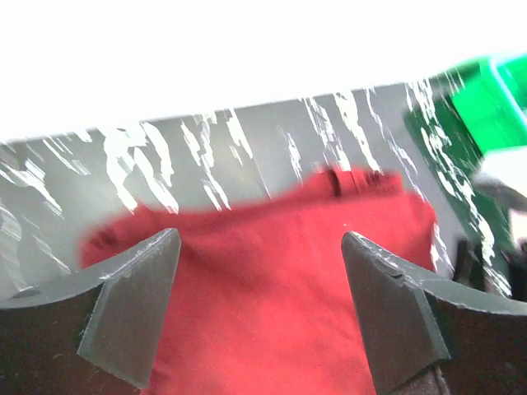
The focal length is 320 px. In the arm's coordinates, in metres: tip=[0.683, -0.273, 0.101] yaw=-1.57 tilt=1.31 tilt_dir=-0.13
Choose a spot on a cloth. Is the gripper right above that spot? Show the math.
Cloth: at (260, 321)
Where the gripper would land: (216, 267)
Offset right in the image ≈ 0.026 m
Offset up in the image ≈ -0.032 m
Image right, in the arm's axes = (cos(yaw), sin(yaw)) = (cos(-1.57), sin(-1.57)) = (0.001, -1.000)
Image up, in the arm's axes = (-sin(yaw), cos(yaw)) = (1.000, 0.001)
Move = offset right · image right + offset up · image up = 0.026 · (0.001, -1.000) + (-0.032) · (1.000, 0.001) = (-0.032, -0.026) m
Target = tip + move = (0.683, -0.273) + (-0.032, -0.026) = (0.651, -0.299) m
Distance to move = √((-0.032)² + (-0.026)²) = 0.041 m
Lined up (within 0.02 m)? 0.041 ≥ 0.02, so no
